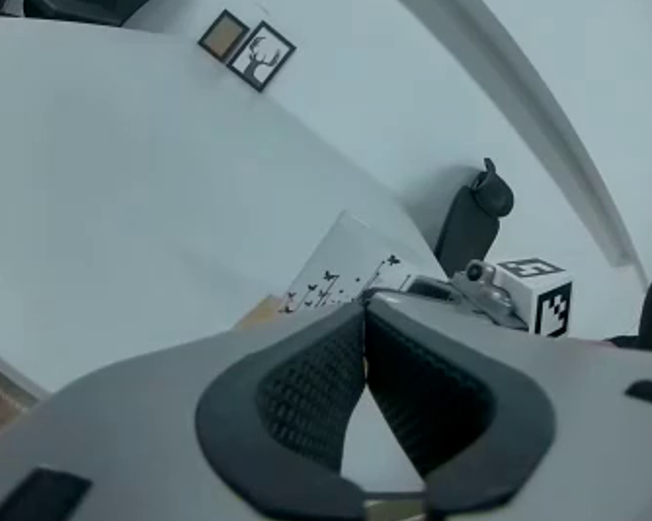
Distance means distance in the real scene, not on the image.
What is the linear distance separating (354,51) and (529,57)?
0.599m

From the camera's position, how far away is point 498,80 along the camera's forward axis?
2.683ft

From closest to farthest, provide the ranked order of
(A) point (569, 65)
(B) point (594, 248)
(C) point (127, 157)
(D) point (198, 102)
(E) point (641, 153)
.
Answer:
1. (C) point (127, 157)
2. (D) point (198, 102)
3. (A) point (569, 65)
4. (E) point (641, 153)
5. (B) point (594, 248)

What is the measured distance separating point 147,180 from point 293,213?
23.6cm

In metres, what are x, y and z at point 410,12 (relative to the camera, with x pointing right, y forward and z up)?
(0.262, 0.694, 0.783)

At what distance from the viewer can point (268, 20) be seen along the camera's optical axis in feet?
2.397

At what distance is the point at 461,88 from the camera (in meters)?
0.847

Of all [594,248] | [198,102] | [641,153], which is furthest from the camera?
[594,248]

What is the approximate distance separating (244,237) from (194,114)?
11.10 inches

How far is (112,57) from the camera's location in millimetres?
361

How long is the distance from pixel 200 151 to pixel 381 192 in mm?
684

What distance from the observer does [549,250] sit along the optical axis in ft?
4.371

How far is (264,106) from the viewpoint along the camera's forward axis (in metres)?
0.788

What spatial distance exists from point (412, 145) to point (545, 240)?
0.929 metres

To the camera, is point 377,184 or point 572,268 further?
point 572,268

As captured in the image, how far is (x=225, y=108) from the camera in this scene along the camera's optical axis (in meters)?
0.581

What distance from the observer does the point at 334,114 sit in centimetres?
92.3

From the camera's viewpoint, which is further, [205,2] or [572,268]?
[572,268]

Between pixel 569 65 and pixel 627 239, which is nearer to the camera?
pixel 569 65

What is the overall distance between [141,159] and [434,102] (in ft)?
3.093

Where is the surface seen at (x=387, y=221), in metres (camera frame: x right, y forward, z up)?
(0.168, 0.796, 0.103)

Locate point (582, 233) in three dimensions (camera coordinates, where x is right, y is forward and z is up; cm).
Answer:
(138.5, 127.8, 5.8)

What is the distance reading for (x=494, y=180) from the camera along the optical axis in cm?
93.5
